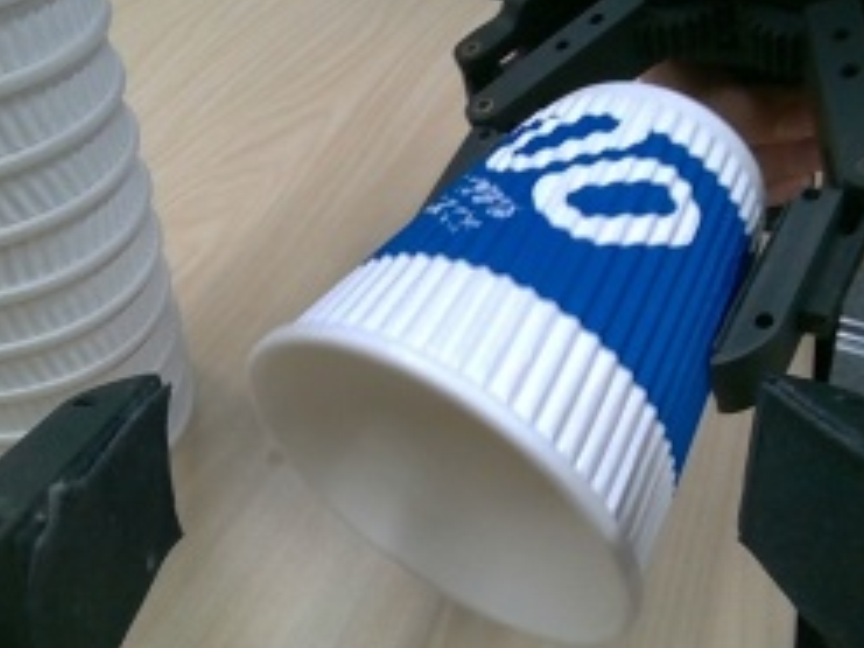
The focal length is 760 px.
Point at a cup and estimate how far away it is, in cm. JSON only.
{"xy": [480, 394], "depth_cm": 10.3}
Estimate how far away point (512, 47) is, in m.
0.192
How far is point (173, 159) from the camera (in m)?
0.350
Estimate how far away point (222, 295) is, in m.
0.286
